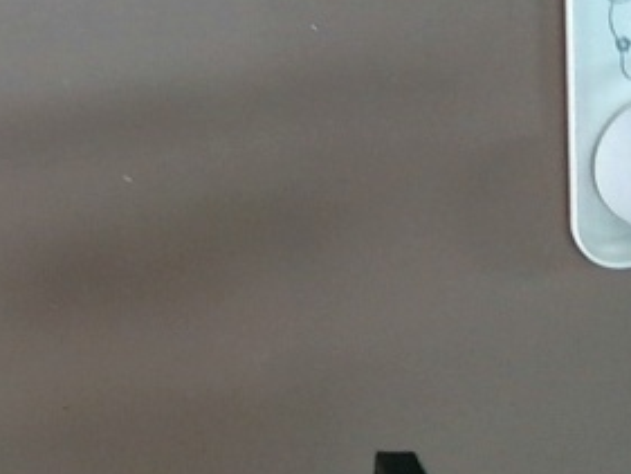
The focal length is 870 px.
**Question:** Range to pixel (52, 167), in centimetres? Answer in JSON.
**Answer:** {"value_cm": 51.9}

**Question:** From this vantage point, how far off is pixel (194, 73), in centimetres? Answer in JSON.
**Answer:** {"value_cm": 51.8}

**Question:** Is pixel (351, 436) nearer than 100 centimetres to the camera or not? Answer in JSON.
**Answer:** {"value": true}

**Question:** Who's farther from the camera here, pixel (596, 288) or pixel (308, 39)? Answer in JSON.
**Answer:** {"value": "pixel (596, 288)"}

**Question:** Depth to pixel (23, 122), please. I need it in centimetres. Answer in JSON.
**Answer:** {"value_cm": 50.6}

**Question:** Checking: how far is pixel (555, 326) from pixel (23, 122), in centimetres? Answer in JSON.
**Answer:** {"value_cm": 37.7}

